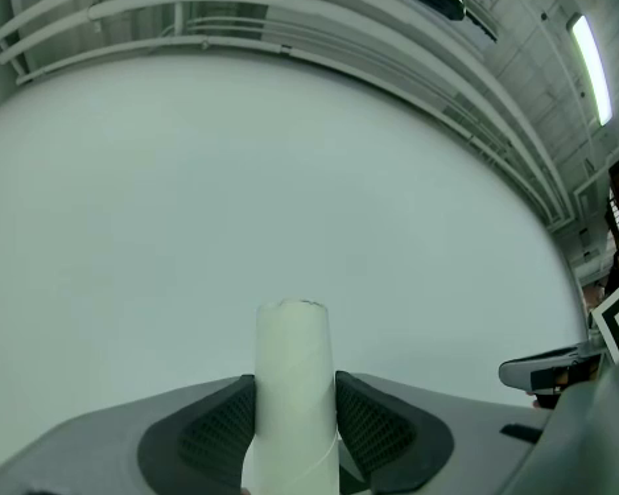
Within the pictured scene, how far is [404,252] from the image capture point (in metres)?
0.36

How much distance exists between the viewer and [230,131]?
39.6 cm

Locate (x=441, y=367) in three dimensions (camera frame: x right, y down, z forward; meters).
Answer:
(0.231, 0.195, 0.274)

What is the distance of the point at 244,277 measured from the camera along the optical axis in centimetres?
24.5

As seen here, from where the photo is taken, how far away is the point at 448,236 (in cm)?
44.5

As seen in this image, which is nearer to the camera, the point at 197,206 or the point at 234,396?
the point at 234,396

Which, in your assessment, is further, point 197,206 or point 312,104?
point 312,104

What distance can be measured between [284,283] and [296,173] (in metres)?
0.22

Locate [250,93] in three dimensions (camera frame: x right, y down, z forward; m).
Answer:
(-0.172, -0.495, 0.543)

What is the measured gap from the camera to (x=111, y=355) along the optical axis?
143mm

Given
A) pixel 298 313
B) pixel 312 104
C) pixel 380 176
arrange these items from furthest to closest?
pixel 312 104
pixel 380 176
pixel 298 313

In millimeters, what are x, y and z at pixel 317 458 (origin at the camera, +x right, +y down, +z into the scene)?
(8, 114, 74)

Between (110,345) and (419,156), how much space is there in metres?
0.92

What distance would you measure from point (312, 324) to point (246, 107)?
592 millimetres

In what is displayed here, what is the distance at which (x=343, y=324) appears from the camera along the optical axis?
25.8 cm

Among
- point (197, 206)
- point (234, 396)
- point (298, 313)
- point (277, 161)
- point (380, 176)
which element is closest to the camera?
point (234, 396)

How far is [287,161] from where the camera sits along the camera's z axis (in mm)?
389

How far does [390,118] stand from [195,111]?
80.8 centimetres

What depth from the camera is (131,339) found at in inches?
6.35

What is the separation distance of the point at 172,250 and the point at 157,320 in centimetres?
9.5

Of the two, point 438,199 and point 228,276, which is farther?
point 438,199

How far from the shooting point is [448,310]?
33.4 cm

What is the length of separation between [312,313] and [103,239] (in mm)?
314
